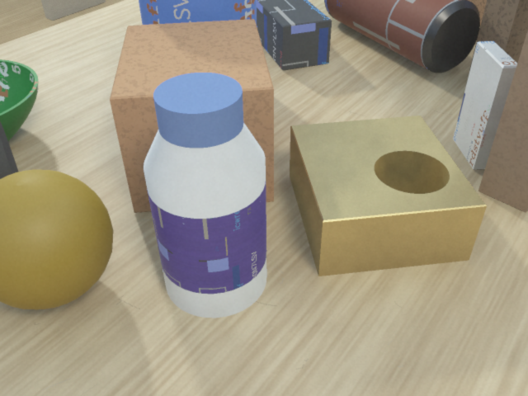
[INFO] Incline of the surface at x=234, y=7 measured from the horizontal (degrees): 90
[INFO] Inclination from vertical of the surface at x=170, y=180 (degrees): 28
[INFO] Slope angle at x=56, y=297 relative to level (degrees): 73
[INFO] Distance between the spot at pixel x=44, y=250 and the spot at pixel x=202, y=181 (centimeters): 6.4
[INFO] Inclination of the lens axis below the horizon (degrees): 39
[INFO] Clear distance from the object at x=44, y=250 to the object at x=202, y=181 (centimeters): 1.9
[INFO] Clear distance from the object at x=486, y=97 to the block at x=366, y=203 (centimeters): 3.3
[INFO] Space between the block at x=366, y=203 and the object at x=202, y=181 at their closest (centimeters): 2.3
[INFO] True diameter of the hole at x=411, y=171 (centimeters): 3.4
